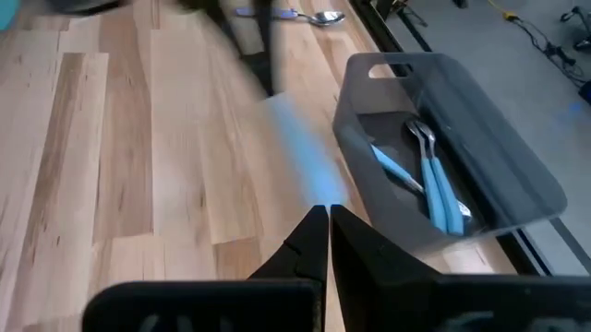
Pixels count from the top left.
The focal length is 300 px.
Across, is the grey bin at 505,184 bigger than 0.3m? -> no
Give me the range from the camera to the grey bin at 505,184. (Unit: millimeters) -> 293mm
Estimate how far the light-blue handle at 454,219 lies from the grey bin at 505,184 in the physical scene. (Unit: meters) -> 0.06m
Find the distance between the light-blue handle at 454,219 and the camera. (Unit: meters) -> 0.29m
